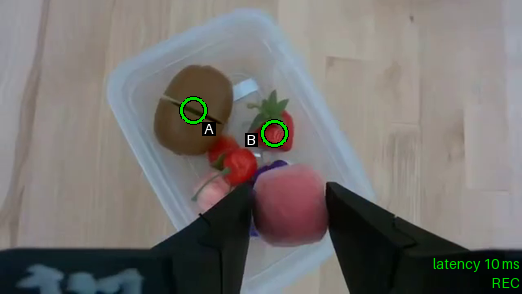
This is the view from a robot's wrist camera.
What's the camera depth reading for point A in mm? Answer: around 172 millimeters
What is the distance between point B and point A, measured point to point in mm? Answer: around 61 millimeters
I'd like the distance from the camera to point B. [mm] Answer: around 197 millimeters
